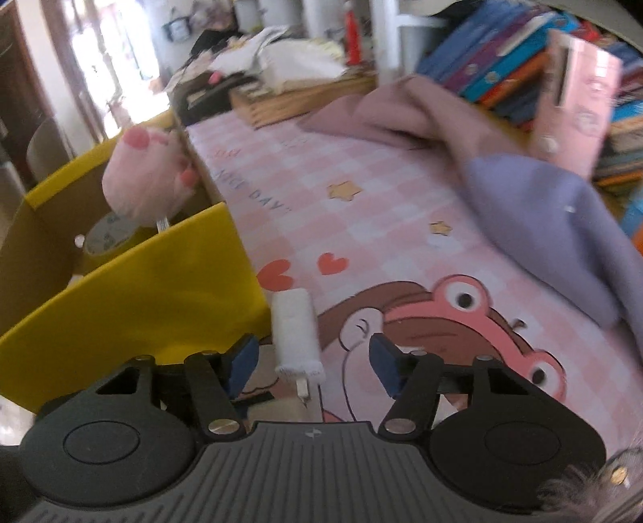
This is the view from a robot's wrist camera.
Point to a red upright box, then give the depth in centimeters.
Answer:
I can't find the red upright box in this picture.
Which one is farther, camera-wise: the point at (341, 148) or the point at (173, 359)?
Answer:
I think the point at (341, 148).
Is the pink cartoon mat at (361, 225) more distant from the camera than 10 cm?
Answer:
yes
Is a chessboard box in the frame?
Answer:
no
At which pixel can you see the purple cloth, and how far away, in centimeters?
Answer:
(542, 217), 19 cm
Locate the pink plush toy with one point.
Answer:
(148, 177)
